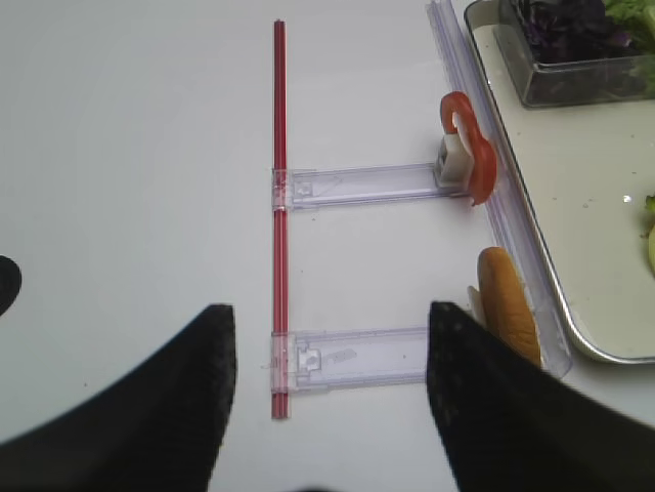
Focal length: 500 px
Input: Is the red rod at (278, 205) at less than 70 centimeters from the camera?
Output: Yep
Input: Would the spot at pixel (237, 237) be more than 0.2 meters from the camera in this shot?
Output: Yep
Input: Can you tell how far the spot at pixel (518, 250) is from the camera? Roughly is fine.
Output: That's 37 centimeters.
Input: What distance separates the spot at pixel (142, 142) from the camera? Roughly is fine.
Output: The camera is 44 centimeters from the spot at pixel (142, 142).
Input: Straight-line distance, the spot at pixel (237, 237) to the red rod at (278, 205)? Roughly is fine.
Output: Straight line: 4 centimeters.
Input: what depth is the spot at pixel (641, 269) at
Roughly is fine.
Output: Approximately 35 centimeters.
